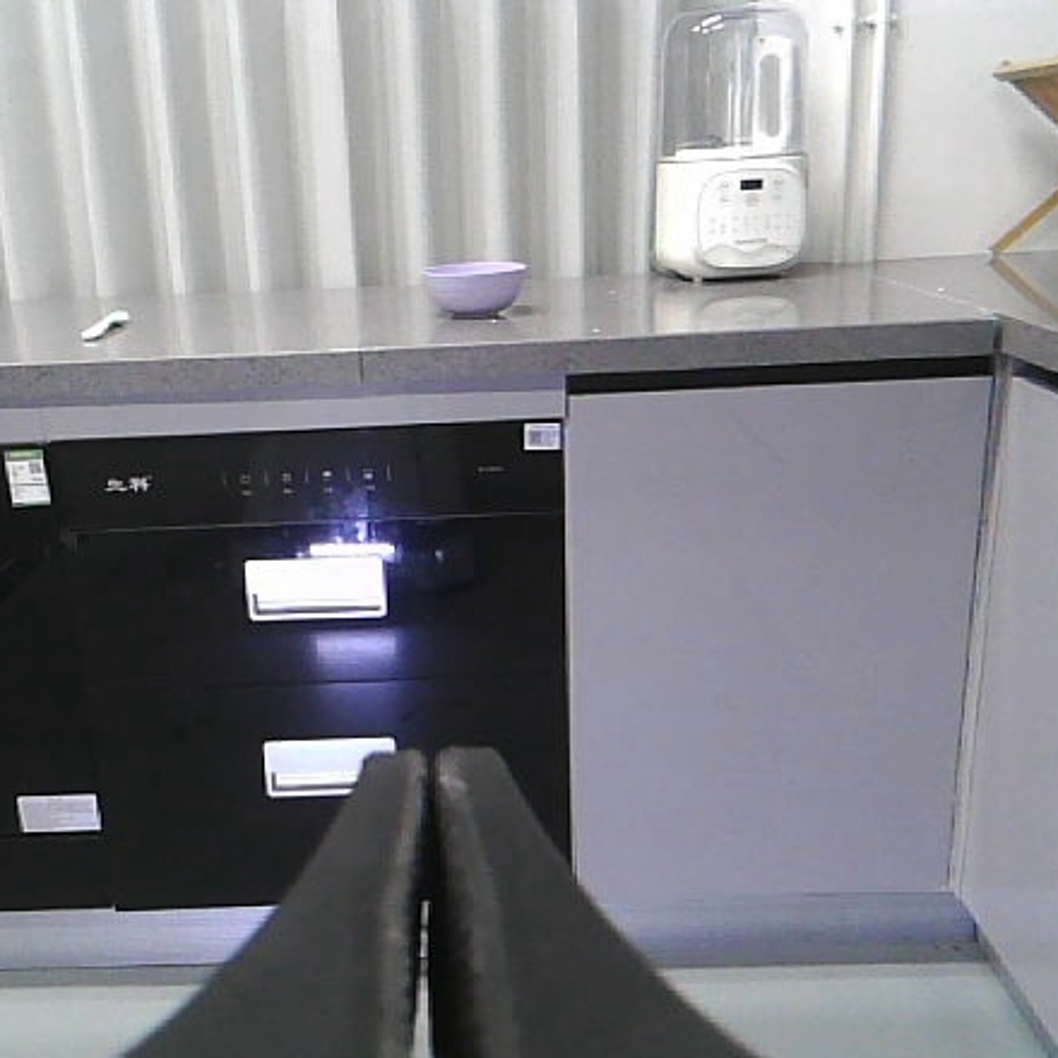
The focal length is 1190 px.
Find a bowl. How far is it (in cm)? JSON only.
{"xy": [474, 287], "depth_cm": 142.7}
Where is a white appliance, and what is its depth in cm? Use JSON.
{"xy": [732, 174], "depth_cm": 161.7}
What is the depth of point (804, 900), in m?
1.514
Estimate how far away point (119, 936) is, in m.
1.558
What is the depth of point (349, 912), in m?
0.085
